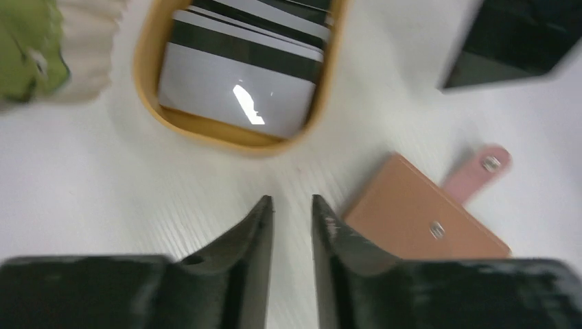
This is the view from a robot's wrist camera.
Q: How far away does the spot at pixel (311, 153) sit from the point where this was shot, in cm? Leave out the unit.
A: 19.6
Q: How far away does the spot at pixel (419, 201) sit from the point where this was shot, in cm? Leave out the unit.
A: 19.0
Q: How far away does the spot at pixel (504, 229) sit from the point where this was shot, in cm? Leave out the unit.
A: 21.0
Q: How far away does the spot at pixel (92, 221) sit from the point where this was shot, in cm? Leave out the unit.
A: 17.4
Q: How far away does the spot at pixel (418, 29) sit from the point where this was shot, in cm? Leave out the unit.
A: 21.8
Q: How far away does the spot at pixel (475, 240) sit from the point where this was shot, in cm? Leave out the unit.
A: 18.8
